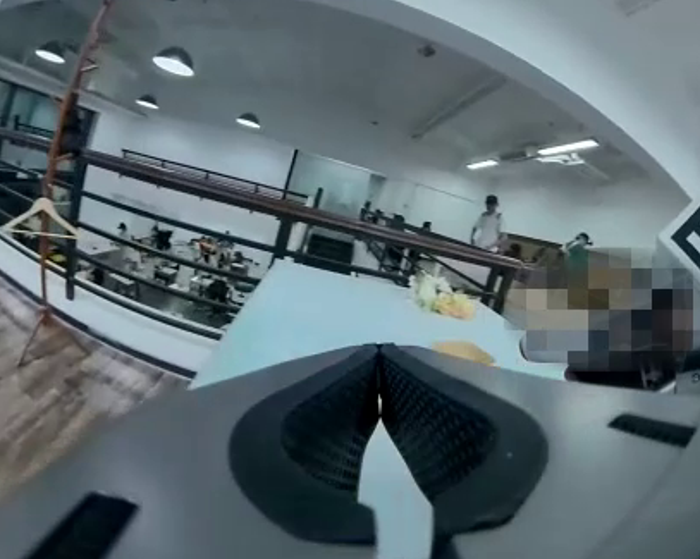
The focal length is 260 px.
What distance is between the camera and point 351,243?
6822mm

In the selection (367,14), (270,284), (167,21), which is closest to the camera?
(270,284)

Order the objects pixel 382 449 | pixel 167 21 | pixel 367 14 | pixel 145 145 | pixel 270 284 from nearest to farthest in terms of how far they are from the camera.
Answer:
pixel 382 449, pixel 270 284, pixel 367 14, pixel 167 21, pixel 145 145

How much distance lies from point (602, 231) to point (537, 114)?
2315 mm

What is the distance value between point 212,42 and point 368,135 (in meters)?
3.995

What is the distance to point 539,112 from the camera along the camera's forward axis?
294.8cm

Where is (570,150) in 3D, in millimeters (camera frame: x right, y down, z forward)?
(3392, -1825, 2840)

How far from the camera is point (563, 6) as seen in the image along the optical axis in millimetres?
802

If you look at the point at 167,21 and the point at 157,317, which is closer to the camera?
the point at 157,317

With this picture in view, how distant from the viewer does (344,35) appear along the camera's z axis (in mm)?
2680

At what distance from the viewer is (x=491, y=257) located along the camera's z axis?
1.330 meters

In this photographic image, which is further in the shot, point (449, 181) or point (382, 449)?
point (449, 181)

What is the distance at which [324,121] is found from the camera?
17.808ft

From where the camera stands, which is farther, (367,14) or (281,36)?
(281,36)

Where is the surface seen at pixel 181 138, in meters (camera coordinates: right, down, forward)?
(-4.428, -3.358, 5.441)

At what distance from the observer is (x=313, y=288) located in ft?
2.946

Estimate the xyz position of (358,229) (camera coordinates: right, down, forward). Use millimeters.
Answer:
(38, -229, 1188)

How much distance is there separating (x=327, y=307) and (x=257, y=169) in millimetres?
6380

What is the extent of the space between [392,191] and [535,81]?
17.346 ft

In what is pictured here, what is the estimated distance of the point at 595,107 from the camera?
1.011 m

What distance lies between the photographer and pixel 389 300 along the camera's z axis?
3.177ft

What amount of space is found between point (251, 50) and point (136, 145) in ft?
14.238

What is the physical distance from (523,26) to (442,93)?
10.866ft
